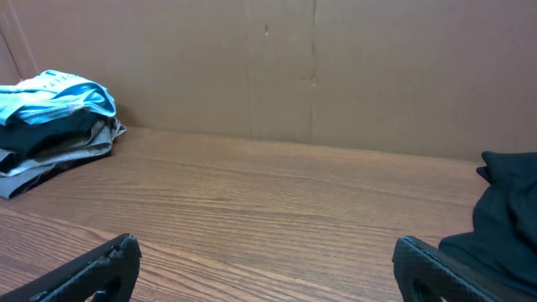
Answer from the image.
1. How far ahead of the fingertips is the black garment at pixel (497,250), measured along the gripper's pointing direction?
About 17.2 cm along the axis.
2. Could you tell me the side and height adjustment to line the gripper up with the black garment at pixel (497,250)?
It needs 27.3 cm right and 17.0 cm down.
